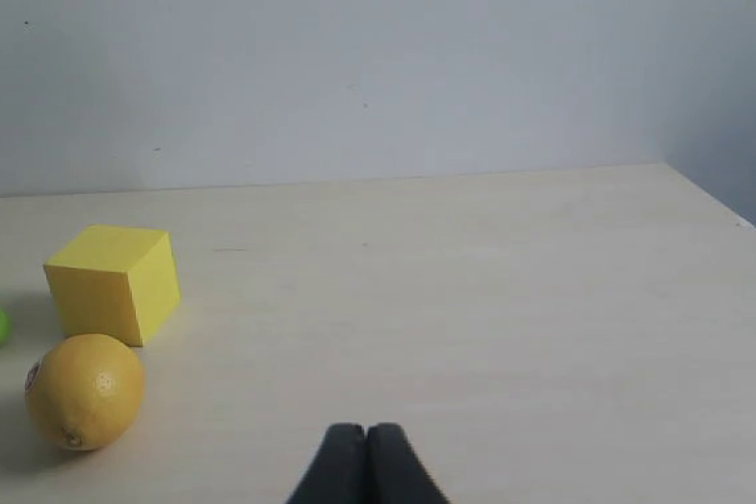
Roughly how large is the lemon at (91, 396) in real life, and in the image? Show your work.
Physical size ≈ 5.6 cm
Opposite edges: (48, 353), (124, 430)
Apparent size = √((124 - 48)² + (430 - 353)²) = 108 px
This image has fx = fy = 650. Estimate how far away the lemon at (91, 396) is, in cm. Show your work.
Depth = focal length × physical size / apparent size = 650 × 5.6 / 108 = 33.7 cm
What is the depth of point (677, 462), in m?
0.35
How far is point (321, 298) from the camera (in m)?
0.49
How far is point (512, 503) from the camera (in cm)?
33.1
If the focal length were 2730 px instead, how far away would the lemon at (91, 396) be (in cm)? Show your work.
Depth = focal length × physical size / apparent size = 2730 × 5.6 / 108 = 141.6 cm
